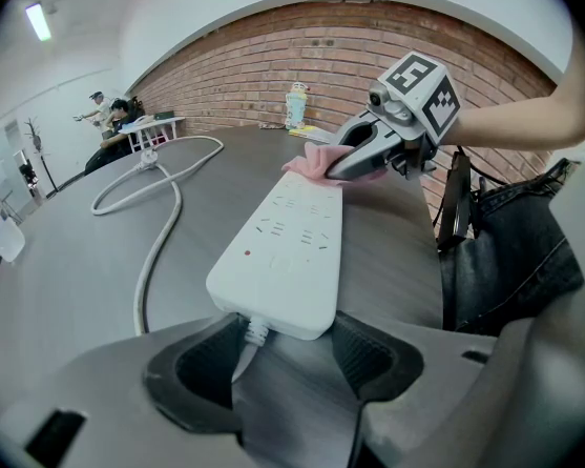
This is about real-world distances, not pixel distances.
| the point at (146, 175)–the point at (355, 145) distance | 0.401 m |
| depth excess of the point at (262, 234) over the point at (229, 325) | 0.045 m |
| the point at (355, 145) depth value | 0.213 m |
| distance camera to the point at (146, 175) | 0.249 m |
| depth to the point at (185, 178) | 0.247 m |
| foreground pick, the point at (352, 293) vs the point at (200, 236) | the point at (352, 293) |
